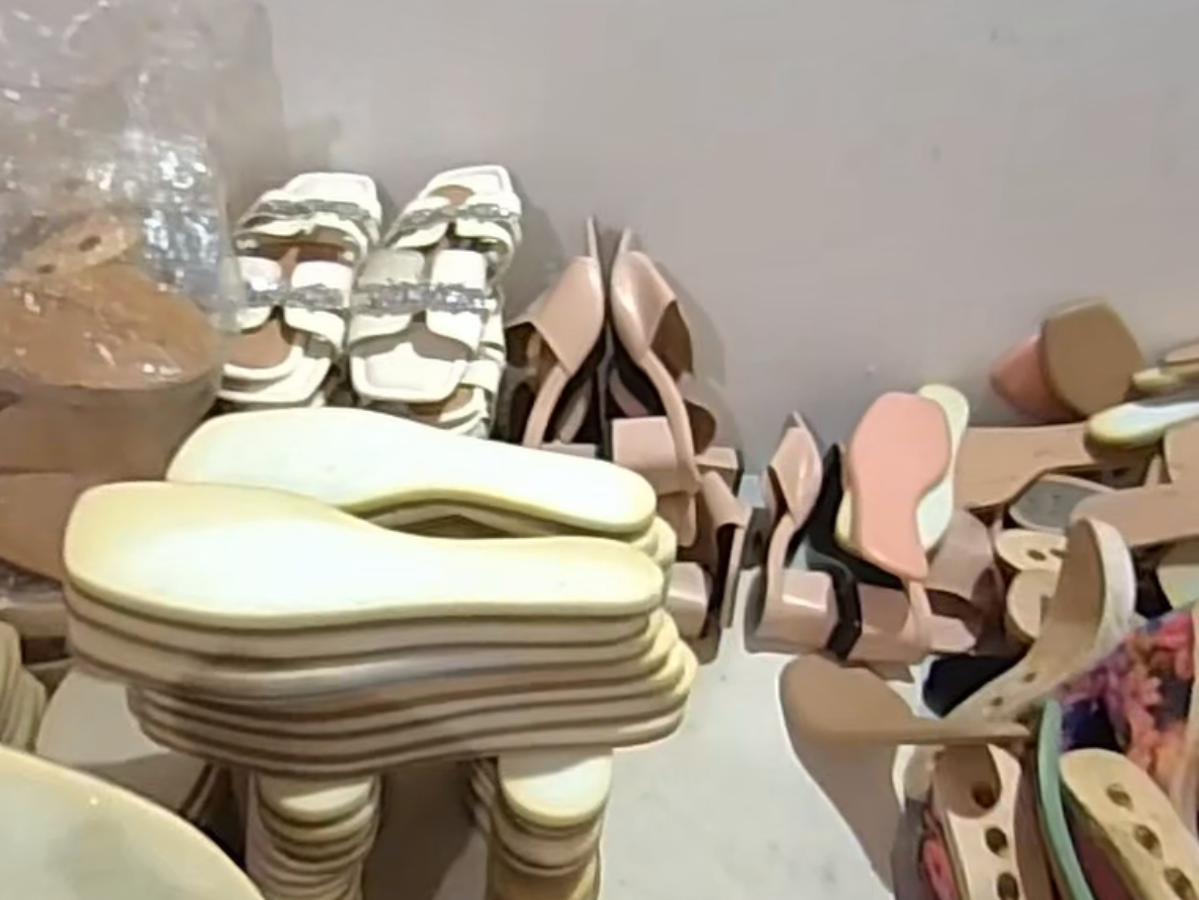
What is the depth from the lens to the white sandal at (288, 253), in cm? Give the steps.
Edges: (315, 172), (291, 407)
True size across the view ≈ 17.1 cm
Size in pixels = √((315 − 291)² + (407 − 172)²) = 236 px
Focal length ≈ 1090 px
Distance = focal length × true size / size in pixels = 1090 × 17.1 / 236 = 79.0 cm
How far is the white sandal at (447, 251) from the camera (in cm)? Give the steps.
Edges: (476, 165), (433, 425)
True size across the view ≈ 19.1 cm
Size in pixels = √((476 − 433)² + (425 − 165)²) = 264 px
Distance = focal length × true size / size in pixels = 1090 × 19.1 / 264 = 78.9 cm
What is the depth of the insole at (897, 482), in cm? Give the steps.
Edges: (913, 392), (876, 567)
True size across the view ≈ 15.0 cm
Size in pixels = √((913 − 876)² + (567 − 392)²) = 179 px
Distance = focal length × true size / size in pixels = 1090 × 15.0 / 179 = 91.3 cm
